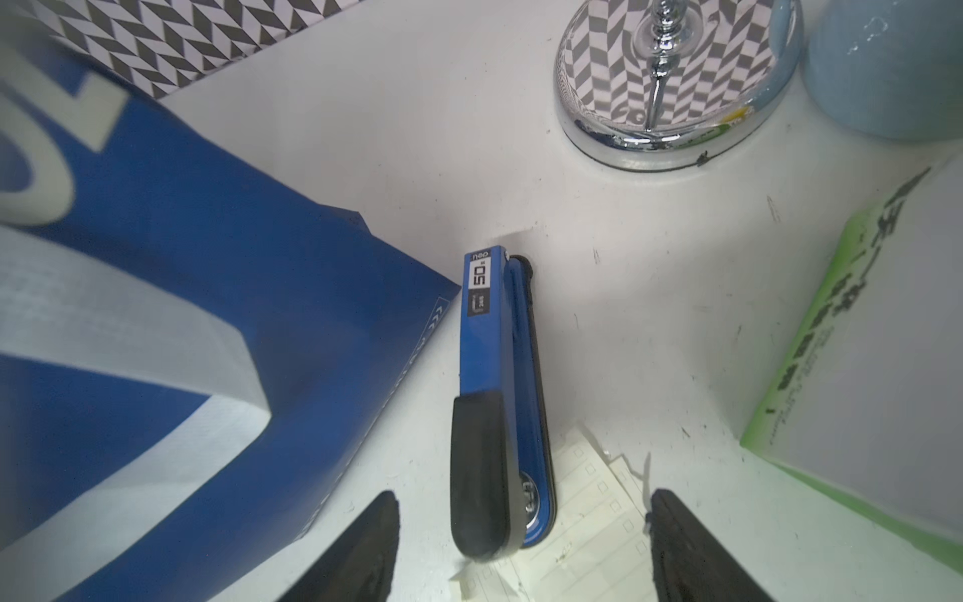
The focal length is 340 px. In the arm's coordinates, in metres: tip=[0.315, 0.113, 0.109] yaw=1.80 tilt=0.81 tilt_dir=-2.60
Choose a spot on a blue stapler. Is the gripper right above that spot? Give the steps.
Blue stapler: at (498, 365)
Going straight down, the gripper lands at: (567, 466)
Gap right in the image ≈ -0.022 m
Gap up in the image ≈ 0.045 m
Image right, in the arm's axes = (cos(yaw), sin(yaw)) = (cos(1.80), sin(1.80)) = (-0.227, 0.974)
Image up, in the arm's axes = (-sin(yaw), cos(yaw)) = (-0.974, -0.227)
Move = gap right * image right + gap up * image up = -0.022 * (-0.227, 0.974) + 0.045 * (-0.974, -0.227) = (-0.039, -0.032) m
New position = tip + move = (0.315, 0.113) + (-0.039, -0.032) = (0.276, 0.081) m
Length of the move = sqrt((-0.039)^2 + (-0.032)^2) = 0.050 m
Lined up (within 0.02 m)? 0.050 >= 0.02, so no
